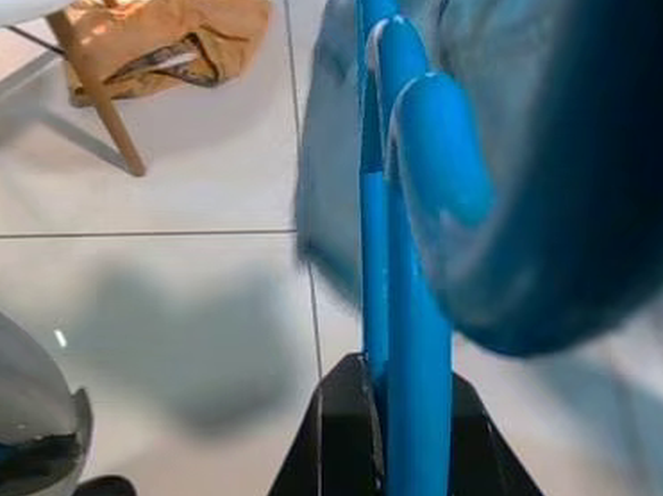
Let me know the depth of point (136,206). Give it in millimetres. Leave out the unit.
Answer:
1026
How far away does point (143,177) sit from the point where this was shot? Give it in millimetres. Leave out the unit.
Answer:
1051
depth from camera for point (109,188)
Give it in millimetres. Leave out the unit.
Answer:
1036
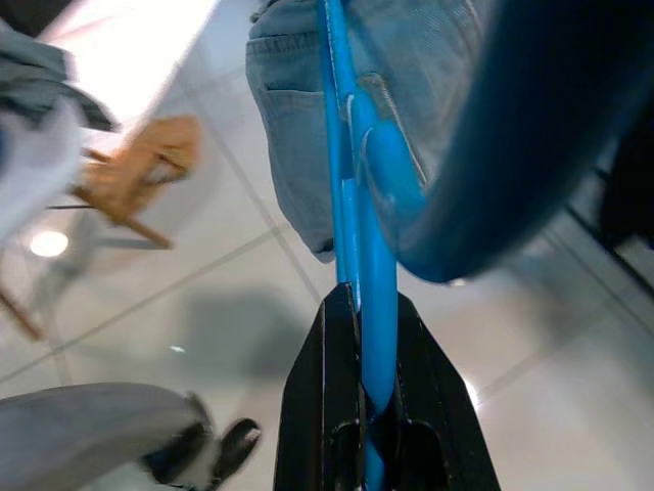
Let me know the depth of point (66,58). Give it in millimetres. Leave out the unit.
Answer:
730
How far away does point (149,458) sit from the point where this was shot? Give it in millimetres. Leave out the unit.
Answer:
486
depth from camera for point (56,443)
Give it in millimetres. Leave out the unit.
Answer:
340
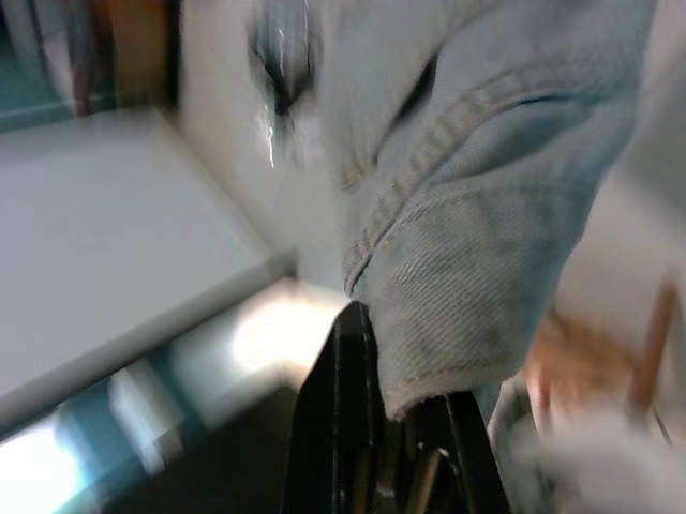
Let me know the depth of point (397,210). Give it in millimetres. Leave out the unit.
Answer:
97
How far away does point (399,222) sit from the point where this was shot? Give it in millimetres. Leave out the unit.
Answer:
93
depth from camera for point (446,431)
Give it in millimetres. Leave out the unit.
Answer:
67
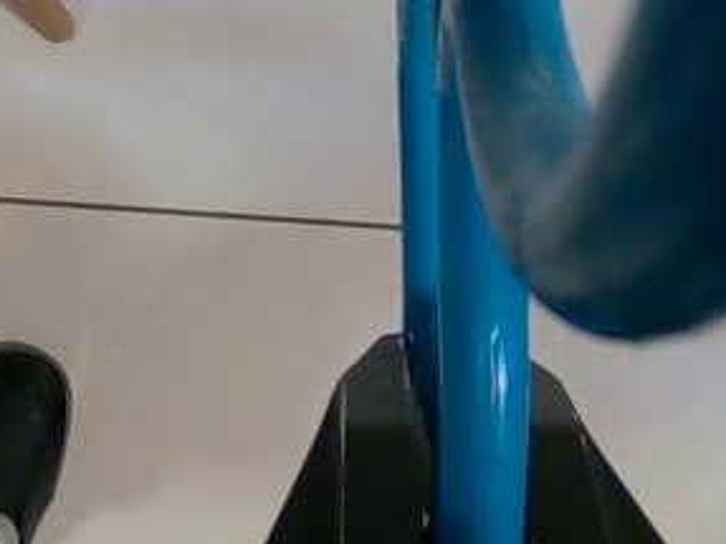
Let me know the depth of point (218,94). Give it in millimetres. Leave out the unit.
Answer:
592
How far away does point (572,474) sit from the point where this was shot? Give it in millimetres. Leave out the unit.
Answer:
78
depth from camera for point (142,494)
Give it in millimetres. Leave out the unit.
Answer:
608
